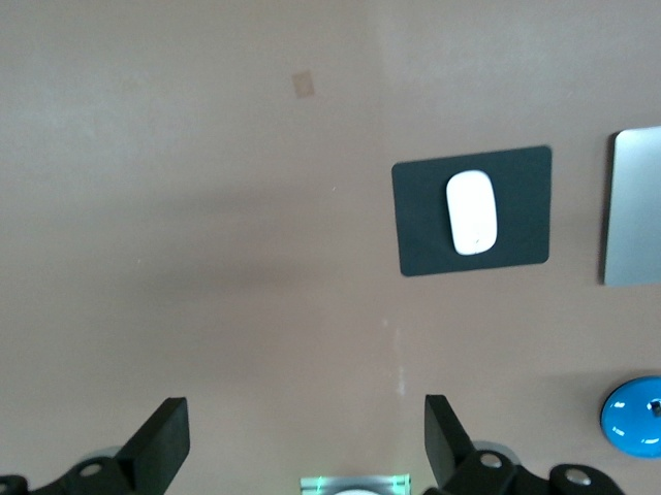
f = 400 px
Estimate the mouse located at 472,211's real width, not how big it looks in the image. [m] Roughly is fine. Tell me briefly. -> Edge to edge, the mouse located at 472,211 spans 0.06 m.
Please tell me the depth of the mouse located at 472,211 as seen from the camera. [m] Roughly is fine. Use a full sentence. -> The mouse located at 472,211 lies at roughly 0.53 m from the camera.
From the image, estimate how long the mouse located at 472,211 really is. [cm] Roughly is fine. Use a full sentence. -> From one end to the other, the mouse located at 472,211 is roughly 11 cm.
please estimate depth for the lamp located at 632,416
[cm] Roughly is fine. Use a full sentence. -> Measured from the camera, the lamp located at 632,416 is 62 cm away.
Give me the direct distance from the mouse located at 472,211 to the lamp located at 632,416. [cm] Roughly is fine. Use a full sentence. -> A string stretched from the mouse located at 472,211 to the lamp located at 632,416 would measure 43 cm.
